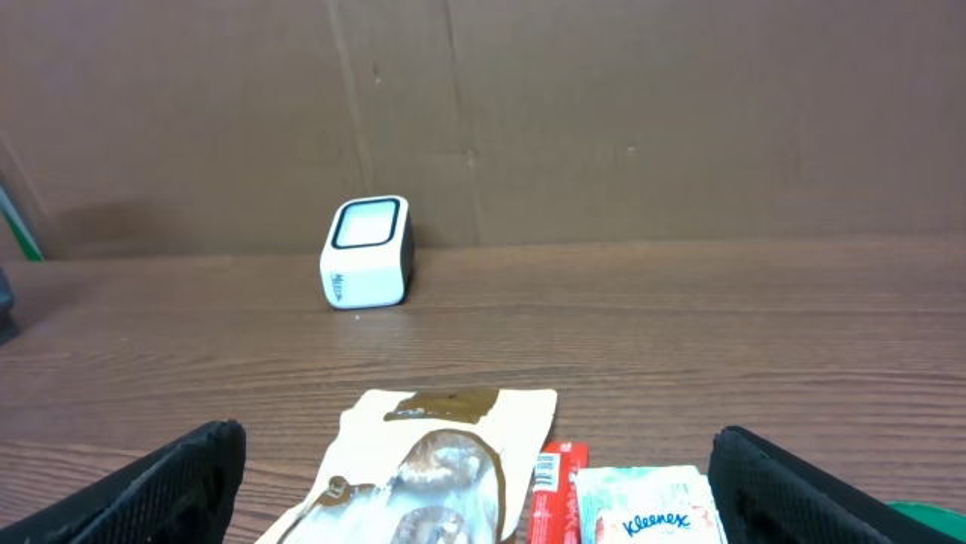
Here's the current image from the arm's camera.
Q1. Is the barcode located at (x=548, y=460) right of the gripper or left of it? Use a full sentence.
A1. To bring the tool in line with the barcode located at (x=548, y=460), nudge it right.

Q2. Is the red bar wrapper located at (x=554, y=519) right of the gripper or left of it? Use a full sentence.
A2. To bring the tool in line with the red bar wrapper located at (x=554, y=519), nudge it right.

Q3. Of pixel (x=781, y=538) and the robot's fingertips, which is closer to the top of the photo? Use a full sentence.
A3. The robot's fingertips are nearer the top of the photo than pixel (x=781, y=538).

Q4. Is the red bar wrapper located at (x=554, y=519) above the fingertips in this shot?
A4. No.

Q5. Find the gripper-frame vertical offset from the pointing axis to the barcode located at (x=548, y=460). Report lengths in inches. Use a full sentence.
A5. For the arm to point straight at the barcode located at (x=548, y=460), its up/down shift in the gripper's frame is 6.5 in down.

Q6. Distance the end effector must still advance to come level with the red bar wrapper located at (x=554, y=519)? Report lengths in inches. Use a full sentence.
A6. For the fingertips to be even with the red bar wrapper located at (x=554, y=519), the arm must advance 4.6 in.

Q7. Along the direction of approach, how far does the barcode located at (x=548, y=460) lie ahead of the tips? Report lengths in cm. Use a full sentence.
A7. Along the gripper's pointing direction, the barcode located at (x=548, y=460) lies ahead of the fingertips by 15.9 cm.

